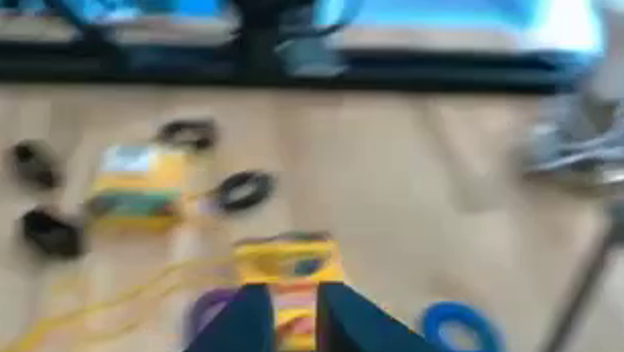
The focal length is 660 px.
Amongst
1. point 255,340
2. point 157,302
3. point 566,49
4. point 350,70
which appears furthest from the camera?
point 566,49

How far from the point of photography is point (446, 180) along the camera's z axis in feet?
1.958

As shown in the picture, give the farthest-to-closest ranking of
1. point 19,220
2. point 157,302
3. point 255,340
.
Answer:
point 19,220 → point 157,302 → point 255,340

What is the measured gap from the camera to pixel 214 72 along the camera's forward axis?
684mm

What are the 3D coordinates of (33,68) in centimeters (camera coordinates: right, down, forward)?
(-28.3, -11.0, 65.4)

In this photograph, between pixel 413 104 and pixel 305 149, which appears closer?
pixel 305 149

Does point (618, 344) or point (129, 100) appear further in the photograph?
point (129, 100)

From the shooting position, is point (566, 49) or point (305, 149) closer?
point (305, 149)

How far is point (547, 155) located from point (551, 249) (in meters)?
0.110

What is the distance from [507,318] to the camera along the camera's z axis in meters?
0.468

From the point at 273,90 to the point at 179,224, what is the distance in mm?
238

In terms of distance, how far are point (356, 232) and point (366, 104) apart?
0.208 meters

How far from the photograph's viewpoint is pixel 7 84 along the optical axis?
650mm

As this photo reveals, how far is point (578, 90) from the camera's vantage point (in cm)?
60.7

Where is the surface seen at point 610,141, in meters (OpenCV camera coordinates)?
(0.252, -0.029, 0.595)

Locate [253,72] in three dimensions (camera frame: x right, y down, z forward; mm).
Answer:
(-63, -107, 690)

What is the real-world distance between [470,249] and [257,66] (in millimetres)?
296

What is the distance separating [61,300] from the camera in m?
0.427

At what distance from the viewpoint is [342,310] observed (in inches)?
3.71

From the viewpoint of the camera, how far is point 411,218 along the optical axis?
546 mm

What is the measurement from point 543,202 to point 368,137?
0.538ft

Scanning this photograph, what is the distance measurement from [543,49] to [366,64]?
22.5 cm

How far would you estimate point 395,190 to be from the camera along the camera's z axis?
0.576 metres
